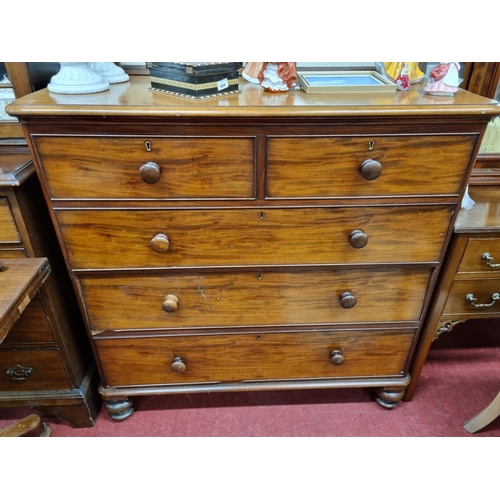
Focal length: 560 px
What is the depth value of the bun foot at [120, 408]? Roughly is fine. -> approximately 1.9 meters
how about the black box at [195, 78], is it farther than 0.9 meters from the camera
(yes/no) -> yes
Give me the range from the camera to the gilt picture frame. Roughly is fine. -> approximately 1.6 meters
